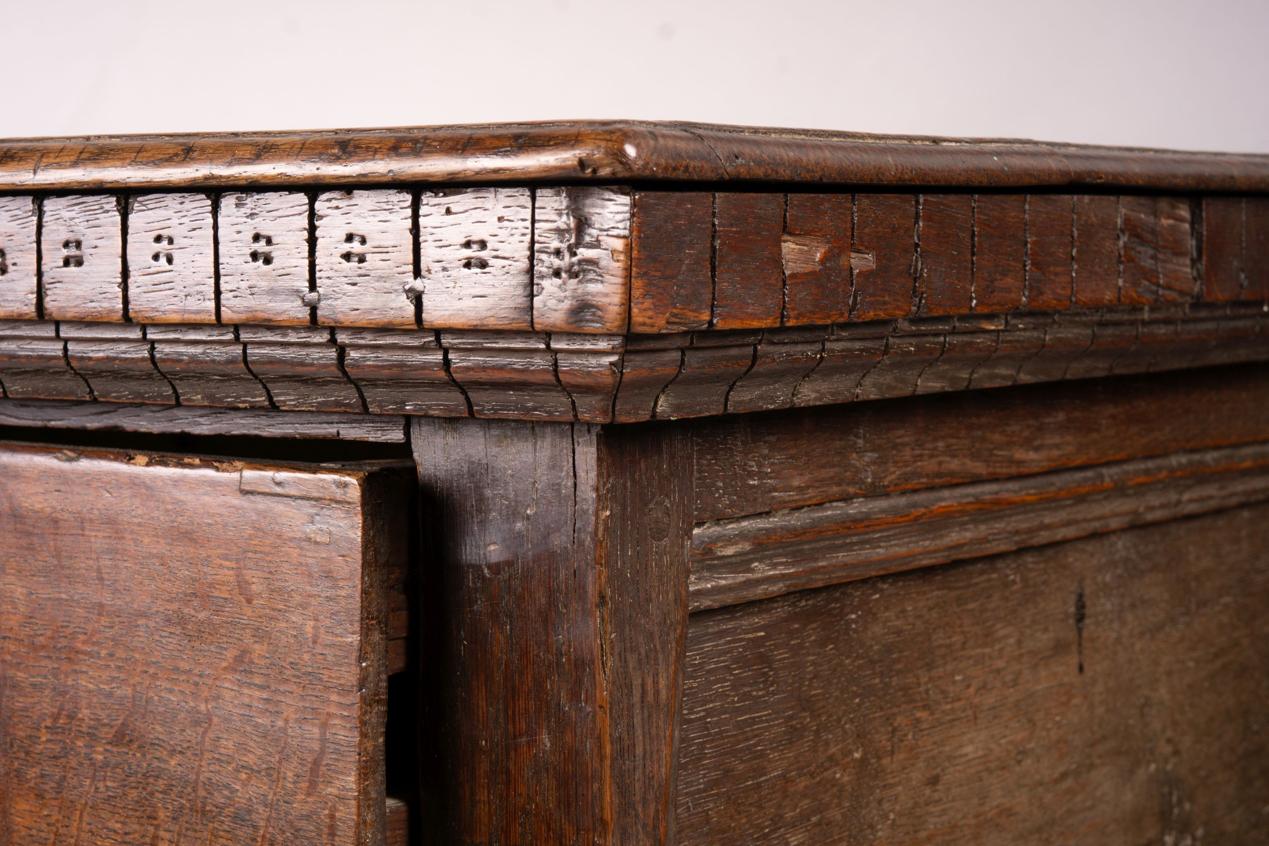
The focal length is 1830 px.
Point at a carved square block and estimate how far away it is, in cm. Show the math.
Pixel: (476, 258)
Edges: (475, 188), (479, 328)
Size in pixels = sqrt((479 - 475)^2 + (328 - 188)^2) = 140 px
Real size: about 4.3 cm
Distance = focal length * real size / size in pixels = 1830 * 4.3 / 140 = 56.2 cm
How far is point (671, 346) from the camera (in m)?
0.570
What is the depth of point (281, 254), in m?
0.595
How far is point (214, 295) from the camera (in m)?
0.609
